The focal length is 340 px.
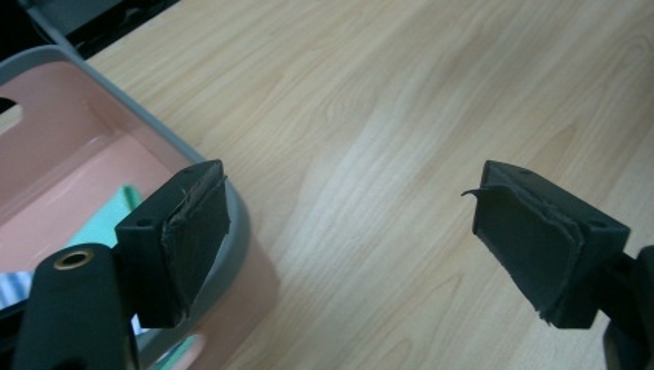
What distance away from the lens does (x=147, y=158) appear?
29.2cm

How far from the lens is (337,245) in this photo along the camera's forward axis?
0.22m

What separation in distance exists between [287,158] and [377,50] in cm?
14.6

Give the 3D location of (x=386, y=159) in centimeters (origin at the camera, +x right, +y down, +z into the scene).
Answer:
(4.4, -1.9, 25.2)

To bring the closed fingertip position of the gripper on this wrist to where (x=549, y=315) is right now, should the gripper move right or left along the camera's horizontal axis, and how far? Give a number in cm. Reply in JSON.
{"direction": "right", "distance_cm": 3.9}

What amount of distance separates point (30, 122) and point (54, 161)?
0.04 m

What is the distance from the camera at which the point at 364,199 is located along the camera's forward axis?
0.776ft

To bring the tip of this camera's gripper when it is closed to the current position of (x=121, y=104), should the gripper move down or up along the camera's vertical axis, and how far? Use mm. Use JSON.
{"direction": "up", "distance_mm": 54}

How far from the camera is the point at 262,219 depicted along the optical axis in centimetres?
24.2

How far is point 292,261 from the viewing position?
0.726ft

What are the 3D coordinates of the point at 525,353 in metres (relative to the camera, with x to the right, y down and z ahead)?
(0.102, 0.087, 0.172)

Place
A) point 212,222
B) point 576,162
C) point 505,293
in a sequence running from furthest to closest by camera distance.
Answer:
point 576,162 → point 505,293 → point 212,222

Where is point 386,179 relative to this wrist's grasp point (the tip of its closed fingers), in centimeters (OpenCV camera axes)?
(3.3, -0.6, 13.1)

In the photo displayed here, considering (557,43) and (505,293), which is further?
(557,43)

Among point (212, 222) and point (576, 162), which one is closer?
point (212, 222)

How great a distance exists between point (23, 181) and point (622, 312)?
15.41 inches

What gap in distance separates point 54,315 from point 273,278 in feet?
0.54

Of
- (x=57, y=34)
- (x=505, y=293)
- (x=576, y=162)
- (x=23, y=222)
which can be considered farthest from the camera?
(x=57, y=34)

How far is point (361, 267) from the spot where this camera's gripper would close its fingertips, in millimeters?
112

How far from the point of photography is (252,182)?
0.862 ft

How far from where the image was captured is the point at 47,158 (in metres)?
0.29

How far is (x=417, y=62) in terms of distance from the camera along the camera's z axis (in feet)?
1.00

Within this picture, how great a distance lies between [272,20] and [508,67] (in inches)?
10.12

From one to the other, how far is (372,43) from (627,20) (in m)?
0.22

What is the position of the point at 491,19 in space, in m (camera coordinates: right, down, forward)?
(0.158, -0.160, 0.319)

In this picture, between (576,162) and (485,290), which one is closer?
(485,290)

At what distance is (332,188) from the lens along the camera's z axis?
0.809 ft
